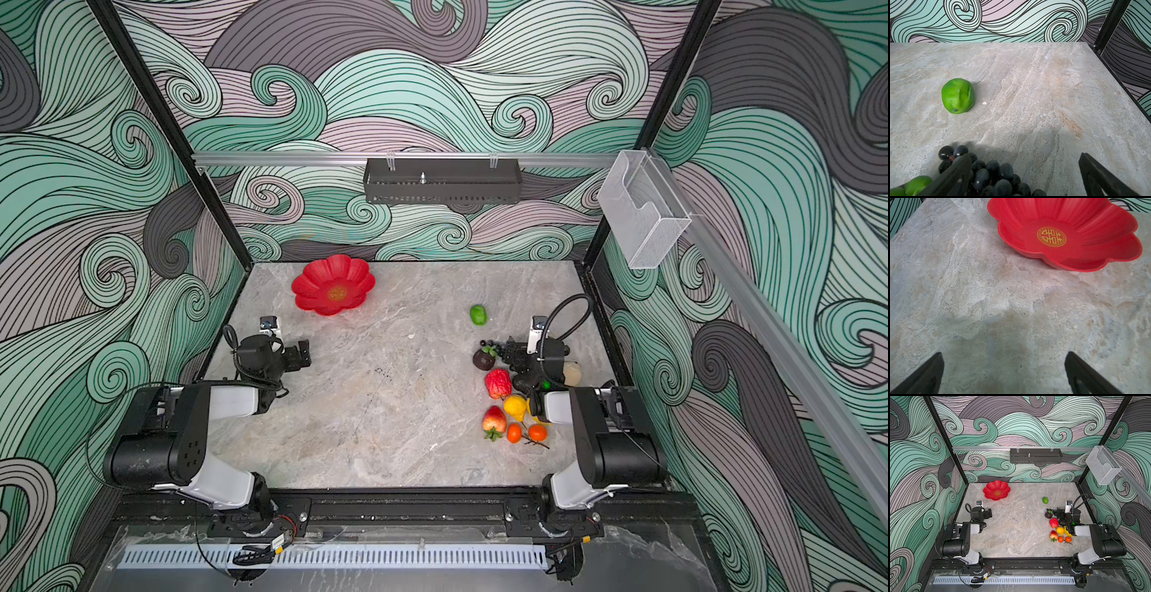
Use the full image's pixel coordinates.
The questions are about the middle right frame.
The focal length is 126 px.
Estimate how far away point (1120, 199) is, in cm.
35.0
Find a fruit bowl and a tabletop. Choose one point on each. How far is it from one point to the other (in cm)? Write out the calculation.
Fruit bowl: at (1080, 208), depth ≈ 28.2 cm
Tabletop: at (963, 295), depth ≈ 18.5 cm
Gap across the image ≈ 28.8 cm
Depth gap = 28.2 - 18.5 = 9.7 cm
Distance = √(gap across the image² + depth gap²) = √(28.8² + 9.7²) = 30.4 cm
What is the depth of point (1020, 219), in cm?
28.4
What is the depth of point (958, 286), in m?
0.19
